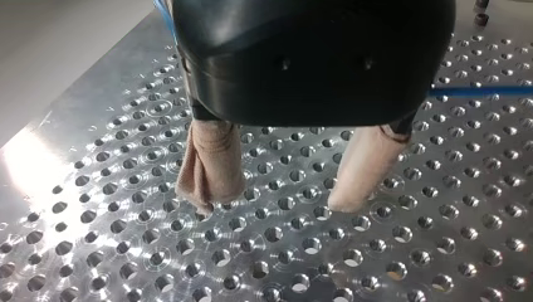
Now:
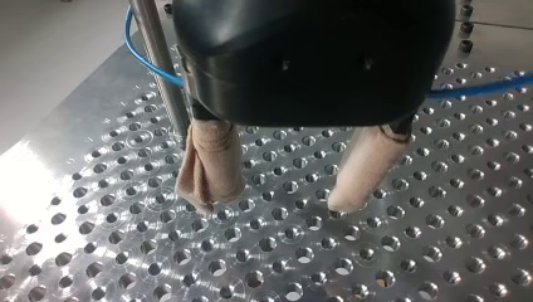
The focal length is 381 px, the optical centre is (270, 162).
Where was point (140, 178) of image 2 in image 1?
[143, 166]
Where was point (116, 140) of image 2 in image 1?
[119, 128]
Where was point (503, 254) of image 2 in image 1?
[522, 246]
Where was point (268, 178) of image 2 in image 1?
[274, 166]
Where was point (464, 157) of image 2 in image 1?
[480, 146]
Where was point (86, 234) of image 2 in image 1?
[87, 223]
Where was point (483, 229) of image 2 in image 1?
[500, 220]
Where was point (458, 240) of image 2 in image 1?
[473, 232]
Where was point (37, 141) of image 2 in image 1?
[40, 130]
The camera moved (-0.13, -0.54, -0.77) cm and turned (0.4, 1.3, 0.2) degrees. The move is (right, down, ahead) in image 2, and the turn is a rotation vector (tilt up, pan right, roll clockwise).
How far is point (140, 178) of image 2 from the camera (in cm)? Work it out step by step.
Same point in image 1: (143, 166)
Lens distortion: small
With the camera's turn undone = (143, 166) rotated by (-0.4, -1.3, -0.2) degrees = (133, 169)
Shift in y = 169 - 178 = -9 px, too small to triangulate
Estimated depth ≈ 23.7 cm
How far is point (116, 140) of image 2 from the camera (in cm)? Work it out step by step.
Same point in image 1: (119, 128)
Lens distortion: small
With the camera's turn undone = (119, 128) rotated by (-0.4, -1.3, -0.2) degrees = (109, 131)
Shift in y = 131 - 140 = -9 px, too small to triangulate
Estimated depth ≈ 26.1 cm
